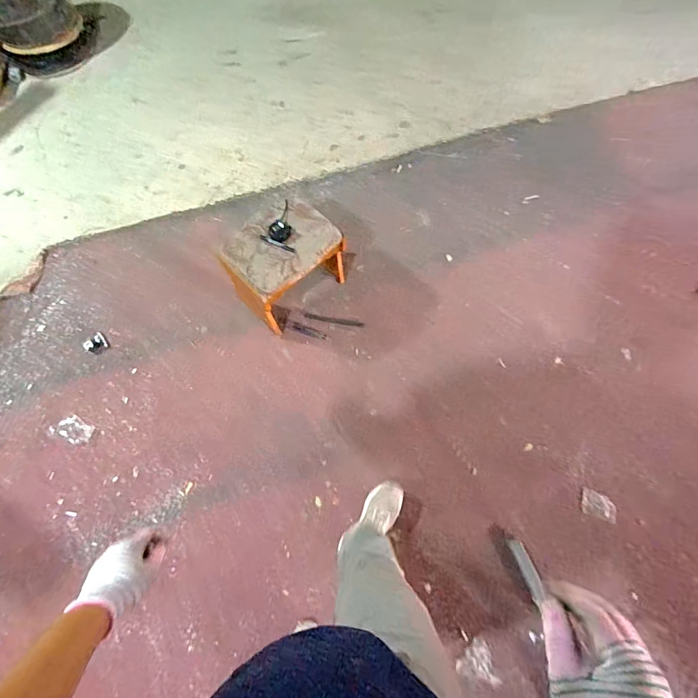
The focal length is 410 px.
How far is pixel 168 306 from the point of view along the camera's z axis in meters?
1.720

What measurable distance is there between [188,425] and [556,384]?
1.466 metres

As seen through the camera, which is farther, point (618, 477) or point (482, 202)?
point (482, 202)

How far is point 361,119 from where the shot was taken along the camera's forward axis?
7.348 ft

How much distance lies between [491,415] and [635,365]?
0.697 m

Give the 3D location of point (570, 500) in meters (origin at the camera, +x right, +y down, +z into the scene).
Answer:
(0.747, 0.509, 1.479)

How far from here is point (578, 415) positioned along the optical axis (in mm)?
1666

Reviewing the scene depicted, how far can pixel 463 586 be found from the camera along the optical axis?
4.631 ft

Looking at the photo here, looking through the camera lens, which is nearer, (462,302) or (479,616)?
(479,616)

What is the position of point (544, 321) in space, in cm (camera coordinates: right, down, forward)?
(83.9, -12.5, 181.5)

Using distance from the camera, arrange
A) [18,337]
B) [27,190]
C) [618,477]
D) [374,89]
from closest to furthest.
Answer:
[618,477], [18,337], [27,190], [374,89]

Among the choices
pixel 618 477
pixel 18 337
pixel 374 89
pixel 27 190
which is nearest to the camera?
pixel 618 477

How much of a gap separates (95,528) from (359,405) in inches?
41.09

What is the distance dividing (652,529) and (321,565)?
1.159m

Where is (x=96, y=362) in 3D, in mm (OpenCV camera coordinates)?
(-1057, 53, 1659)

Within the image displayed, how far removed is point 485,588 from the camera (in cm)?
141.0

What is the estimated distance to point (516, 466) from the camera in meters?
1.497

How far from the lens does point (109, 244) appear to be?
72.97 inches

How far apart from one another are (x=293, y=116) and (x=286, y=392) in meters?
1.608

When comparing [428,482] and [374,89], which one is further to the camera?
[374,89]

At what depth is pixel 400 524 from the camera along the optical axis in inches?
55.21

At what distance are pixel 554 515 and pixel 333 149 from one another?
1.909 m

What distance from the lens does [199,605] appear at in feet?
4.509
